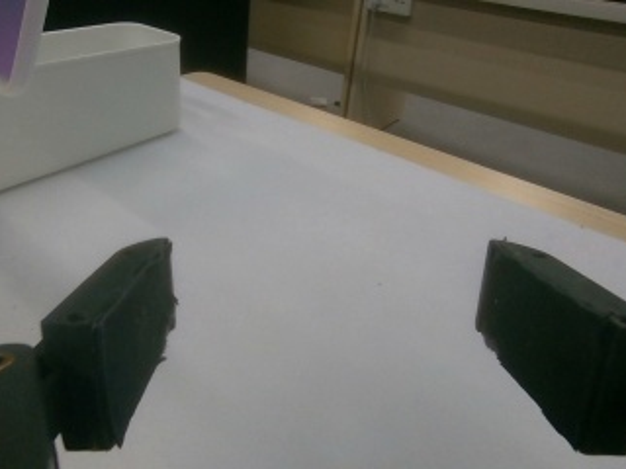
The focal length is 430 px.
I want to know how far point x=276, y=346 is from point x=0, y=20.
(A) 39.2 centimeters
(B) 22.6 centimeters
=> (B)
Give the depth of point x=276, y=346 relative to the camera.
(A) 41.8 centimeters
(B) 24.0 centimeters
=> (B)
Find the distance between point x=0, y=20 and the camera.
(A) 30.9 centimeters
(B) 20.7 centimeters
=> (B)
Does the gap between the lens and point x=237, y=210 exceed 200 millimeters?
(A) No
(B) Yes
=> (B)
